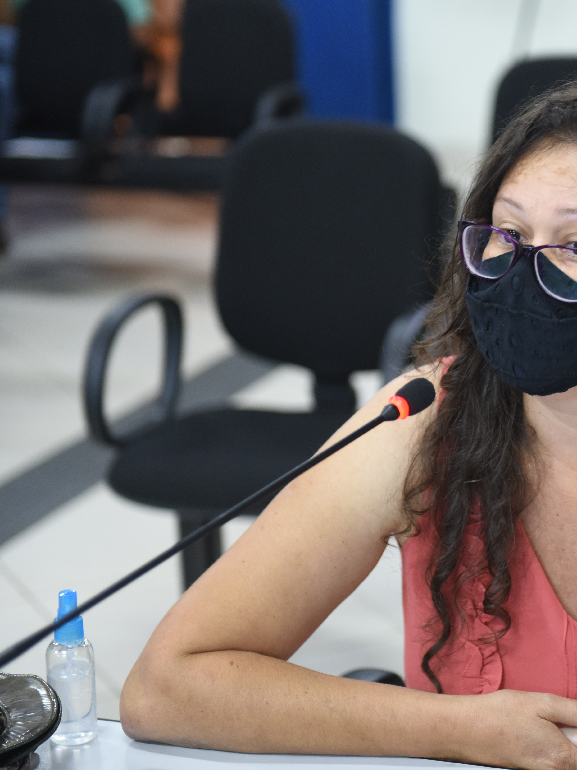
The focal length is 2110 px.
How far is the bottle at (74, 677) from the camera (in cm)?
156.5
